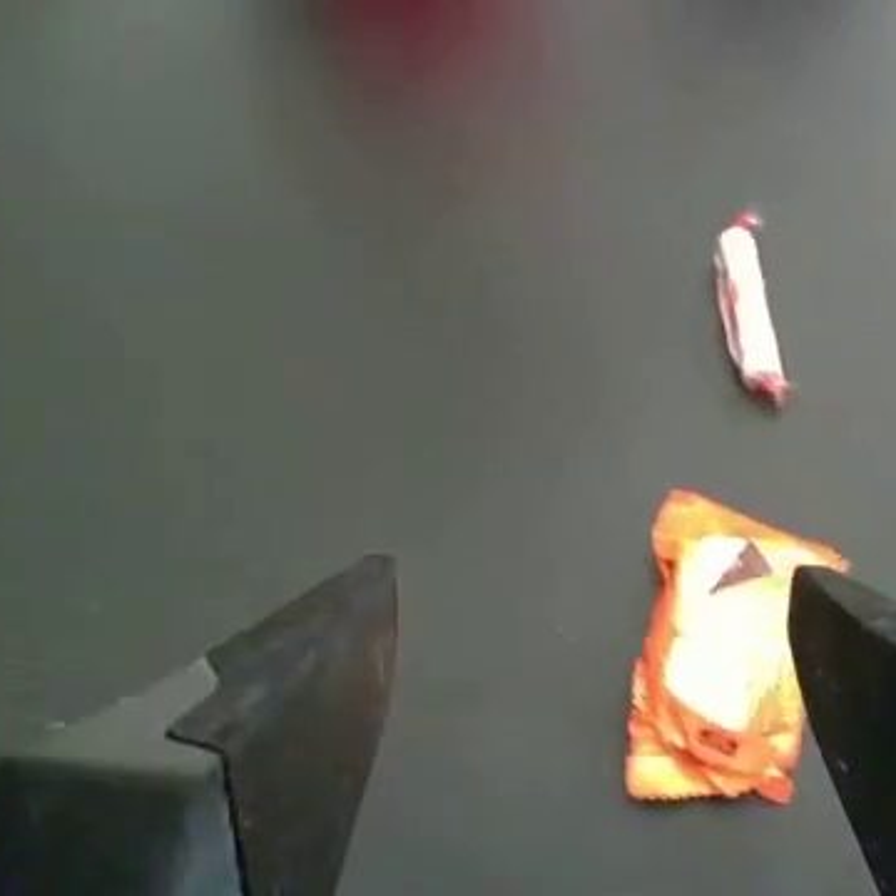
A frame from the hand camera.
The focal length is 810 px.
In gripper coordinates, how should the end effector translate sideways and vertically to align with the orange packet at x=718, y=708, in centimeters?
3.5 cm to the right, then 7.1 cm down
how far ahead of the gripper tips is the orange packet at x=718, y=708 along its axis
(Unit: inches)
around 2.6 in
